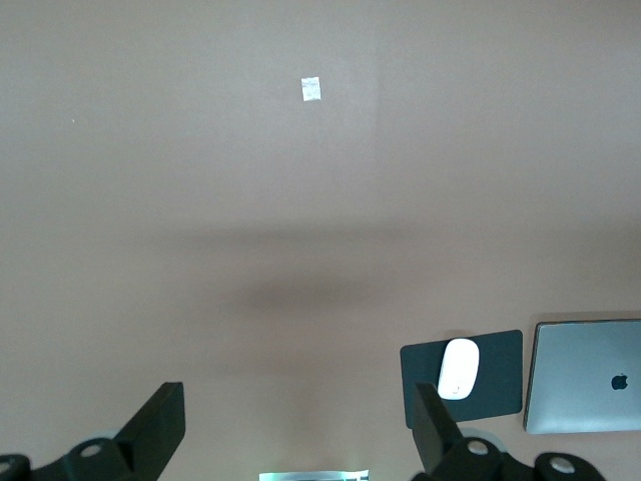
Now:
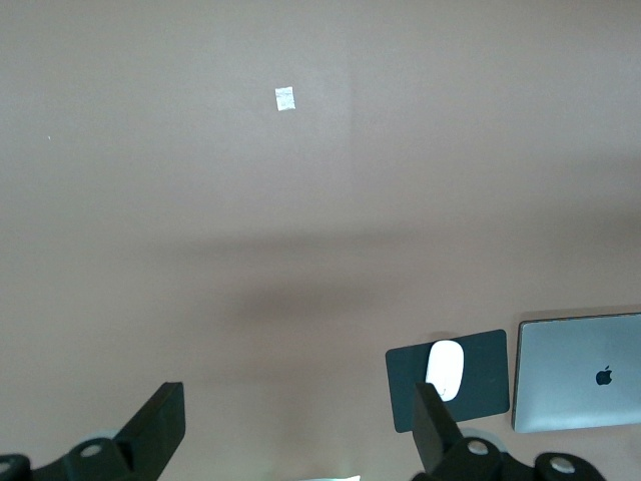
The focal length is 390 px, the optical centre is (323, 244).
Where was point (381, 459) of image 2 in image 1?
[390, 455]
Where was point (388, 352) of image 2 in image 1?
[402, 348]
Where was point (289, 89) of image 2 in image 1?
[316, 79]
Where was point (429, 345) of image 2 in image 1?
[444, 342]
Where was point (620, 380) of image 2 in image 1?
[636, 385]
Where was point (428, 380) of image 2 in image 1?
[439, 378]
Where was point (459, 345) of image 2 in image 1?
[475, 344]
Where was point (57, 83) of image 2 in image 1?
[82, 66]
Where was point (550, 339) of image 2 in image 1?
[567, 341]
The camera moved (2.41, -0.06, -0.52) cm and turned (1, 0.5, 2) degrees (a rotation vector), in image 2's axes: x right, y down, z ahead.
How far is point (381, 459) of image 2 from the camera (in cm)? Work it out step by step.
Match in image 1: (390, 455)
Lens distortion: small
With the camera's turn undone = (390, 455) rotated by (-1, -0.5, -2) degrees = (395, 461)
Parallax in x = 395 - 381 = 14 px
Pixels from centre = 395 - 323 = 72 px
Depth = (focal length × move right - pixels from centre × move ahead) / parallax = (390 × 2.41 - 72 × (-0.52)) / 14 = (939.9 - (-37.44)) / 14 = 977.34 / 14 = 69.8 cm
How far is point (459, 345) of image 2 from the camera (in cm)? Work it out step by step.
Match in image 1: (475, 344)
Lens distortion: small
With the camera's turn undone = (475, 344) rotated by (-1, -0.5, -2) degrees = (475, 346)
Parallax in x = 475 - 459 = 16 px
Pixels from centre = 475 - 323 = 152 px
Depth = (focal length × move right - pixels from centre × move ahead) / parallax = (390 × 2.41 - 152 × (-0.52)) / 16 = (939.9 - (-79.04)) / 16 = 1018.94 / 16 = 63.7 cm
